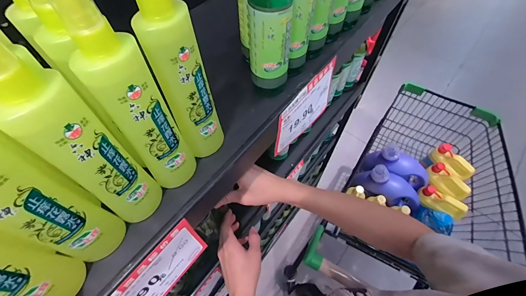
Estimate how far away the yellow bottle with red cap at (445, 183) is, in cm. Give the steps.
Edges: (430, 166), (463, 199)
True size ≈ 17.0 cm
Size in pixels = √((463 − 430)² + (199 − 166)²) = 47 px
Focal length ≈ 260 px
Distance = focal length × true size / size in pixels = 260 × 17.0 / 47 = 94.0 cm
